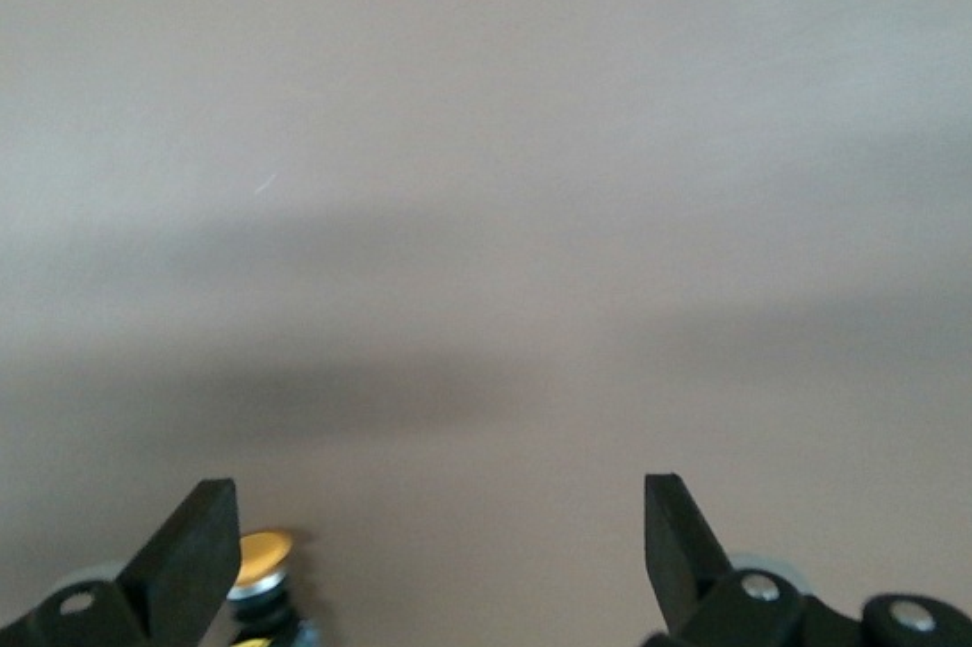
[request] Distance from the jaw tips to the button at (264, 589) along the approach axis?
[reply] 16.0 cm
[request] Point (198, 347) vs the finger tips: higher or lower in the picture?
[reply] higher
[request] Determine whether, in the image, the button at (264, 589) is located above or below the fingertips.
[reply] below
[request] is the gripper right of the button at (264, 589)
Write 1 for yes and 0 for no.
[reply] 1
